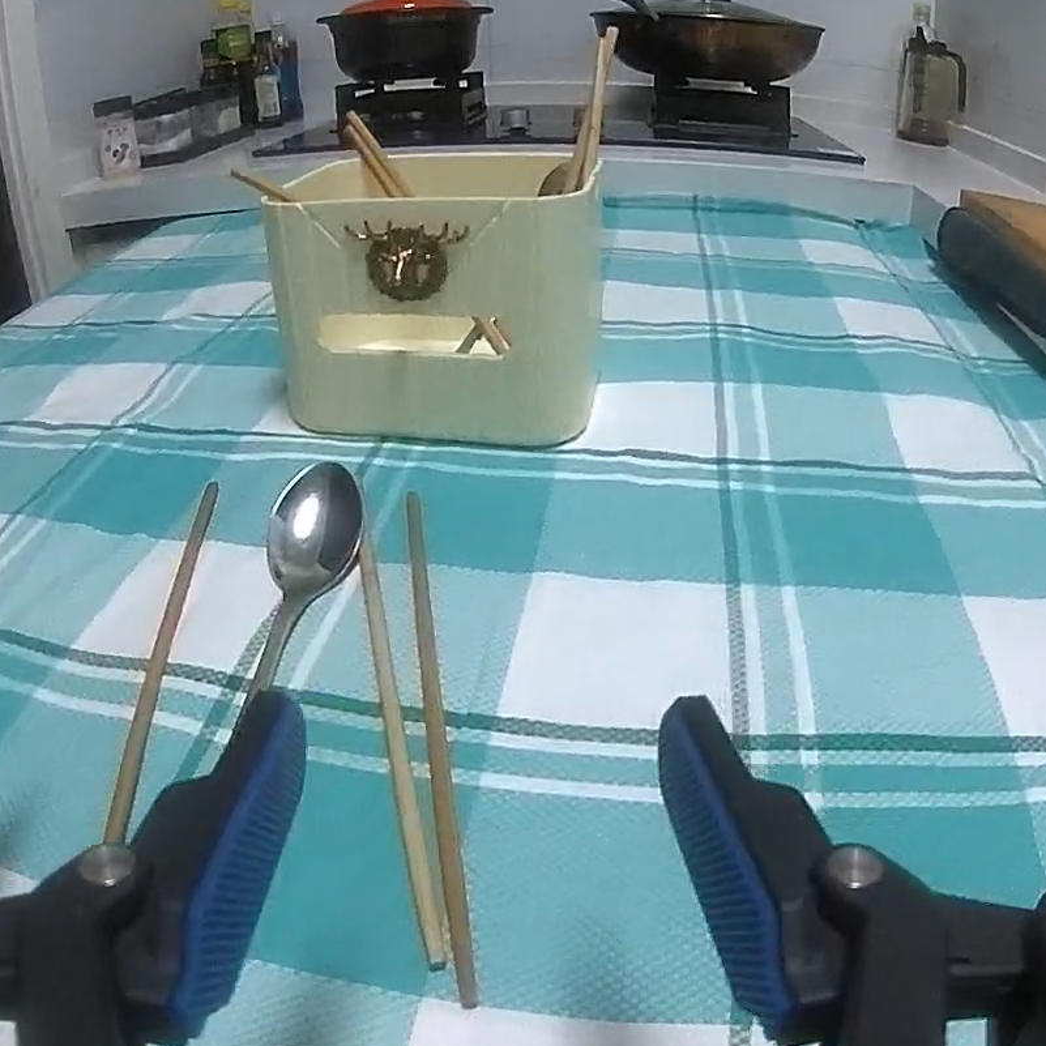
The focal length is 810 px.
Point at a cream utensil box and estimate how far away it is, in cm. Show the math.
Pixel: (440, 304)
Opposite edges: (271, 280), (602, 295)
Span in pixels = sqrt((602 - 271)**2 + (295 - 280)**2) = 331 px
True span ~ 16.1 cm
Distance = focal length * true span / span in pixels = 810 * 16.1 / 331 = 39.4 cm
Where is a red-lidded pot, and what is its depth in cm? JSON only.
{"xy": [408, 30], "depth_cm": 93.9}
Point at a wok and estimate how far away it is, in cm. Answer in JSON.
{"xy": [708, 37], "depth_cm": 83.3}
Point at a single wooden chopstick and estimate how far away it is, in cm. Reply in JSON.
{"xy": [159, 657], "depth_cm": 27.5}
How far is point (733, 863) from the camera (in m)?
0.08
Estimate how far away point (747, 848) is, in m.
0.08
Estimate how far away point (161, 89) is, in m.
1.07
